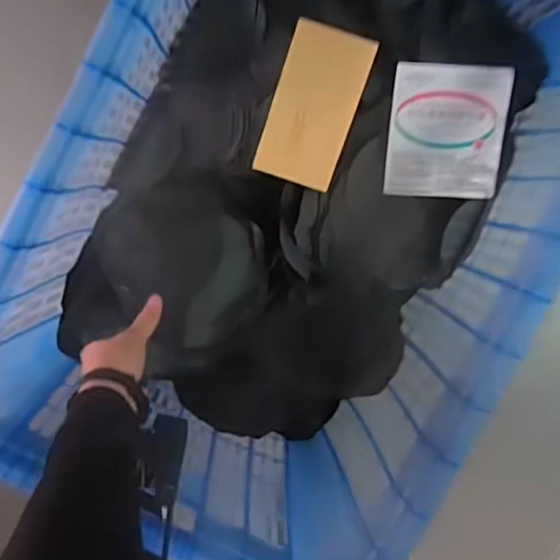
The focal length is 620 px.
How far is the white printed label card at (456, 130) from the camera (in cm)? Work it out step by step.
Endpoints: (448, 64), (448, 198)
Real size ≈ 16.6 cm
Apparent size = 198 - 64 = 134 px
Distance = focal length × real size / apparent size = 620 × 16.6 / 134 = 76.8 cm
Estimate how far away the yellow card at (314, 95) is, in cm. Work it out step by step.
Endpoints: (339, 28), (287, 182)
Real size ≈ 19.9 cm
Apparent size = √((339 - 287)² + (182 - 28)²) = 163 px
Distance = focal length × real size / apparent size = 620 × 19.9 / 163 = 75.7 cm
